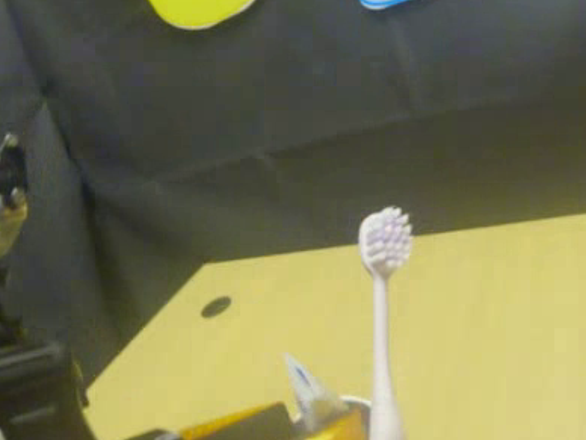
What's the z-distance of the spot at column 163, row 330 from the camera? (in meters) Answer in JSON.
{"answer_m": 0.788}
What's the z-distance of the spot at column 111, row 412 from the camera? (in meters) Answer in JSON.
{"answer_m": 0.598}
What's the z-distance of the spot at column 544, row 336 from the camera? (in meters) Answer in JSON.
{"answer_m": 0.399}
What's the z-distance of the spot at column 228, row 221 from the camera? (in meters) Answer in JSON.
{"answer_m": 0.947}
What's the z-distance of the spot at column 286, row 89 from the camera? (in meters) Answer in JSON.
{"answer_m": 0.737}
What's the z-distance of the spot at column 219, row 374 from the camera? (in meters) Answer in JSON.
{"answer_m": 0.583}
